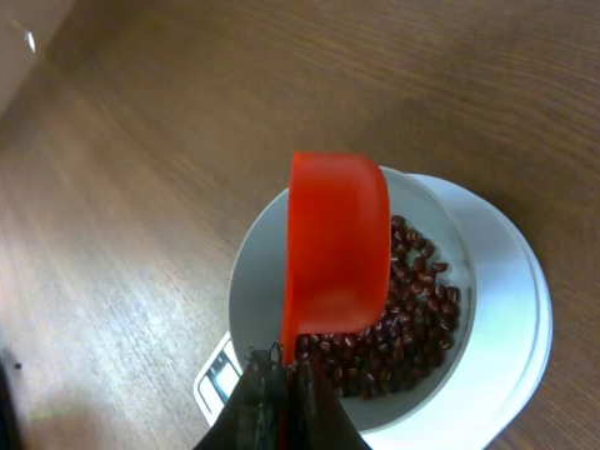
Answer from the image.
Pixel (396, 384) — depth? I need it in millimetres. 191 millimetres
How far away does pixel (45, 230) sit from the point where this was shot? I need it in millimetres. 518 millimetres
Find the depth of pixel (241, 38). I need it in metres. 0.428 metres
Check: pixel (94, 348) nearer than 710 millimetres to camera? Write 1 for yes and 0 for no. 1
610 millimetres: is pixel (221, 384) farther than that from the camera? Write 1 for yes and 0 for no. 0
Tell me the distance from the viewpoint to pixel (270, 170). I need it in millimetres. 343 millimetres
